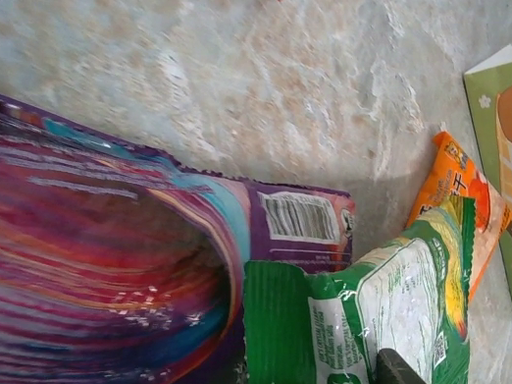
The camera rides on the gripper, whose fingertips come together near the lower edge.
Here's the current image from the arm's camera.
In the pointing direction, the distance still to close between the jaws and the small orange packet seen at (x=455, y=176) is 13.7 centimeters.
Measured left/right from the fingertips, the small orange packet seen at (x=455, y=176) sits 8.0 centimeters to the right.
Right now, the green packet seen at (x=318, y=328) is 1.8 centimeters from the gripper tips.
